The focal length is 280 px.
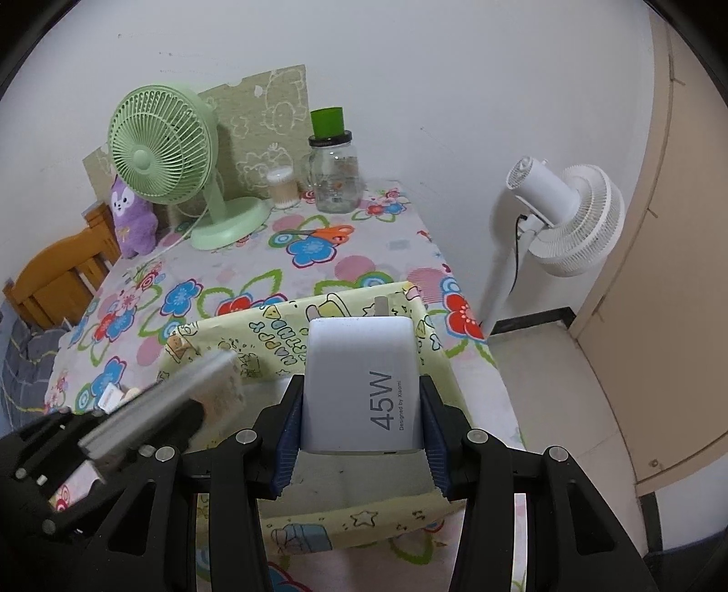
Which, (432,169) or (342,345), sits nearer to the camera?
(342,345)

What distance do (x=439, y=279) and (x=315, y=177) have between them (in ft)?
0.888

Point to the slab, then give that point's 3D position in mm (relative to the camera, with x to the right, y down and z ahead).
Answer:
[182,392], at (-93, 42, 120)

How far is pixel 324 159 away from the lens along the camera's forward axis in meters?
0.406

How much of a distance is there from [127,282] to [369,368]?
1.909 ft

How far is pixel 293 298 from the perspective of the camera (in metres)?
0.340

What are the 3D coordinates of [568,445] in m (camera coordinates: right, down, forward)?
(0.804, 0.518, 0.773)

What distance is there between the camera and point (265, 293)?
13.83 inches

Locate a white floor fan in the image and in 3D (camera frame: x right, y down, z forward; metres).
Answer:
[564, 214], at (0.428, -0.205, 0.451)

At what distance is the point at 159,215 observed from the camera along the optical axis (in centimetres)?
52.8

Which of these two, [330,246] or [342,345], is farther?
[330,246]

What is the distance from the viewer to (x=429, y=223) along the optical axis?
677mm

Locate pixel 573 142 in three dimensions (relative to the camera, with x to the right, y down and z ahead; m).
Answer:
(0.575, -0.461, 0.489)

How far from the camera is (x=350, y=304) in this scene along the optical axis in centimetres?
20.1

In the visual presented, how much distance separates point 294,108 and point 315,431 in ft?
1.878

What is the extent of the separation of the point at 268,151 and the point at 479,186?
50.2 centimetres

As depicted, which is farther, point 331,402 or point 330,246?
point 330,246

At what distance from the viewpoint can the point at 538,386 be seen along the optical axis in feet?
3.157

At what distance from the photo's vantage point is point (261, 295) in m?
0.350
